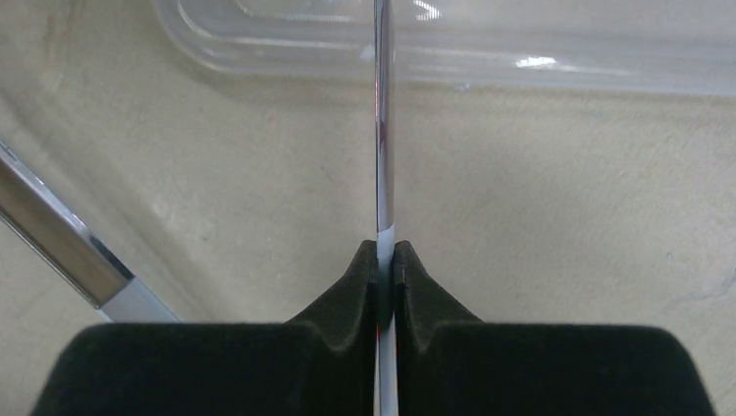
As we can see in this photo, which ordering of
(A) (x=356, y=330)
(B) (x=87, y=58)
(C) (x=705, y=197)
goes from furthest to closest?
1. (C) (x=705, y=197)
2. (B) (x=87, y=58)
3. (A) (x=356, y=330)

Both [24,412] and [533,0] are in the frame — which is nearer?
[533,0]

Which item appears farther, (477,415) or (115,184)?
(115,184)

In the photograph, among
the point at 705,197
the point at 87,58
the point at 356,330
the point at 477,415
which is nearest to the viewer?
the point at 477,415

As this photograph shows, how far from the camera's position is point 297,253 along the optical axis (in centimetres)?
16.8

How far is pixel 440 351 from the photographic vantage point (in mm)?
35

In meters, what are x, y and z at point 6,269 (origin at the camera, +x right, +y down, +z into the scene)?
(-0.134, 0.023, 0.163)

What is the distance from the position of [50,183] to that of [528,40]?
18.2 cm

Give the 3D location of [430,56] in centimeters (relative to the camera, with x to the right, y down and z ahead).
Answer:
(2.3, -5.5, 15.4)

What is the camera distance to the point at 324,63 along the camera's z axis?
0.153 meters

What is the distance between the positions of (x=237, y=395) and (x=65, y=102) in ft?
0.531

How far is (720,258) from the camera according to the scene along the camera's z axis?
0.581ft

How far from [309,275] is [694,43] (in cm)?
17.7

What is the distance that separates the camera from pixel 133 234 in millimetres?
163

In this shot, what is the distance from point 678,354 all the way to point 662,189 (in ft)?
0.557

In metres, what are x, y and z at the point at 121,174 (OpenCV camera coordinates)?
(-0.089, -0.012, 0.158)

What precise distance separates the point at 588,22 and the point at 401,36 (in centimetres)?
7.1

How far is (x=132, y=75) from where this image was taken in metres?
0.151

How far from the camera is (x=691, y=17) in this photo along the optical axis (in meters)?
0.155

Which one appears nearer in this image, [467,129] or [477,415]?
[477,415]

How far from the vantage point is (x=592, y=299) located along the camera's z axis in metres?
0.178

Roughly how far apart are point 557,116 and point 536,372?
0.495ft

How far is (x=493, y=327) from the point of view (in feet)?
0.113
